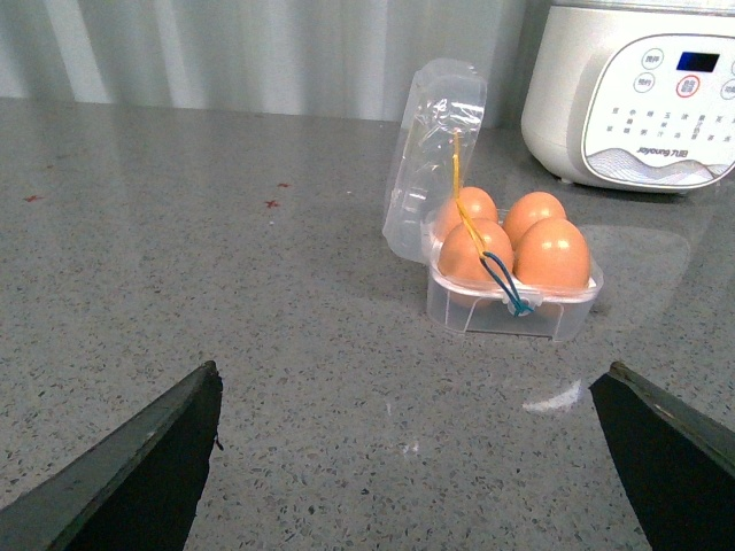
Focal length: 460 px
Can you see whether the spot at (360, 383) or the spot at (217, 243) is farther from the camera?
The spot at (217, 243)
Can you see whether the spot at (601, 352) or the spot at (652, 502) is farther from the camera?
The spot at (601, 352)
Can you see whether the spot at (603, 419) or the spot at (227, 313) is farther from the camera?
The spot at (227, 313)
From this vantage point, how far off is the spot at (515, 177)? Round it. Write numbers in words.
Twenty inches
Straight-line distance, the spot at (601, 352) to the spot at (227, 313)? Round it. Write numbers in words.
Nine inches
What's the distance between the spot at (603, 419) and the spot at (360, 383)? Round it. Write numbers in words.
Six inches
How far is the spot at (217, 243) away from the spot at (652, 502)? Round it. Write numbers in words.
Thirteen inches
